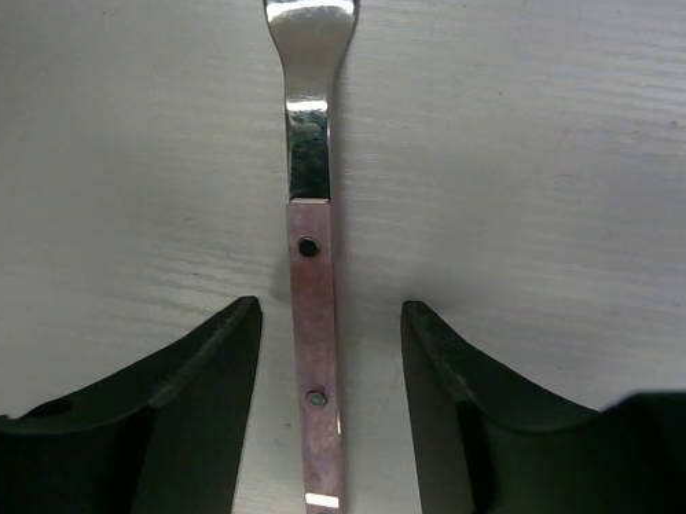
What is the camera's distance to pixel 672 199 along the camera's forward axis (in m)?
0.125

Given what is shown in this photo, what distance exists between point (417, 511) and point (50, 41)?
175 millimetres

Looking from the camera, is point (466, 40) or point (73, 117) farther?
point (73, 117)

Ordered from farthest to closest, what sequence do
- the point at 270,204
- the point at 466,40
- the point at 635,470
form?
the point at 270,204, the point at 466,40, the point at 635,470

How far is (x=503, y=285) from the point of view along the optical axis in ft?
0.461

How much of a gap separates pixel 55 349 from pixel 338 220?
108 mm

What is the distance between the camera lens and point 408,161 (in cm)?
13.5

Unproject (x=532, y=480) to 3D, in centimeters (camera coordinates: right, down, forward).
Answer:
(1.8, 2.1, 5.0)

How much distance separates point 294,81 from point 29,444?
10.4cm

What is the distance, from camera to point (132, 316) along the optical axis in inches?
6.61

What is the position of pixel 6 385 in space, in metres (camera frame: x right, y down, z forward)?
(-0.118, 0.045, 0.189)

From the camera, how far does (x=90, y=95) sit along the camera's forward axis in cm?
14.7

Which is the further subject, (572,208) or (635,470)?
(572,208)

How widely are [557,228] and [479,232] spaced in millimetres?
19

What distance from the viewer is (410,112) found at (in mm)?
131

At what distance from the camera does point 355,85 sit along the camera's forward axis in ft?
0.432

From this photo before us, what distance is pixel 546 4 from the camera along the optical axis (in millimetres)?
118

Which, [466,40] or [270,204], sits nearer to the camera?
[466,40]

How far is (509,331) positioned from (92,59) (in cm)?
13.4

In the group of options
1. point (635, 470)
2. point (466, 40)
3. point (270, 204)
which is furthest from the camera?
point (270, 204)

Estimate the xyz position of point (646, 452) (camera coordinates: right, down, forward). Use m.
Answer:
(0.019, 0.013, 0.034)

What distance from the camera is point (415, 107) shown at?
0.429 ft

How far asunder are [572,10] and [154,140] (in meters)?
0.110
